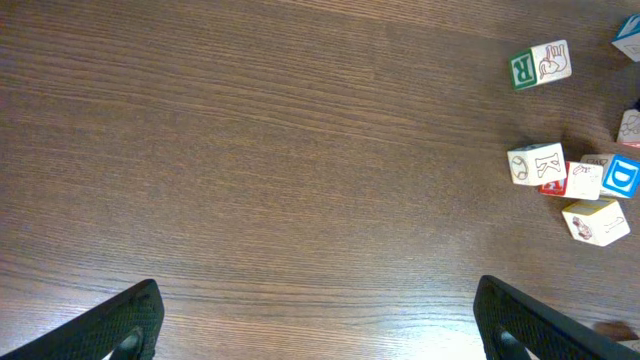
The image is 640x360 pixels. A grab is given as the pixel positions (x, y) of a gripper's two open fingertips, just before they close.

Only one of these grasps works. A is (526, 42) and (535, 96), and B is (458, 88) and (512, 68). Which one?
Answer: A

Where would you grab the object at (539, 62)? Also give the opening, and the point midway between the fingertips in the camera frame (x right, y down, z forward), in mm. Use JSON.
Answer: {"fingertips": [[519, 34], [541, 105]], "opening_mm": 66, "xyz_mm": [188, -99, 287]}

